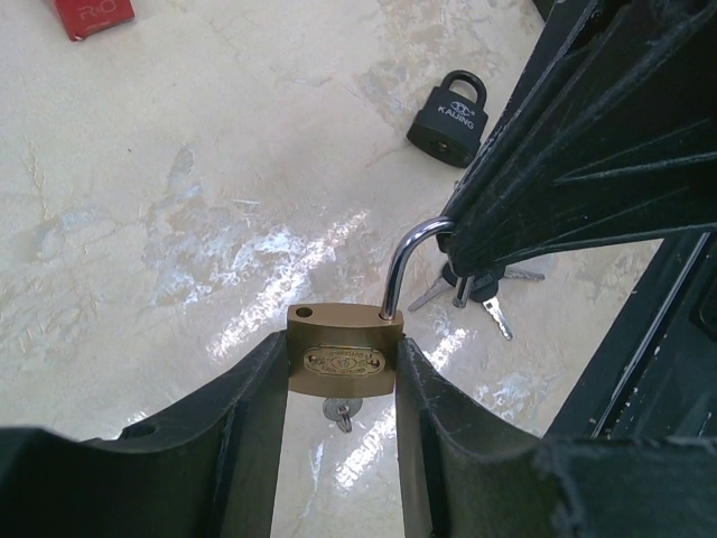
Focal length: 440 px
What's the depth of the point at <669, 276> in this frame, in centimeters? Approx. 38.7 centimeters
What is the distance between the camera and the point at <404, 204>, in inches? Approx. 13.6 inches
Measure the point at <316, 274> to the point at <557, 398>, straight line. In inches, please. Approx. 8.1 inches
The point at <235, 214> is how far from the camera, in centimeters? Approx. 31.2 centimeters
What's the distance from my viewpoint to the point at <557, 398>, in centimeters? Approx. 33.3 centimeters
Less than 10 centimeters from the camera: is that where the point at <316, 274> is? Nope
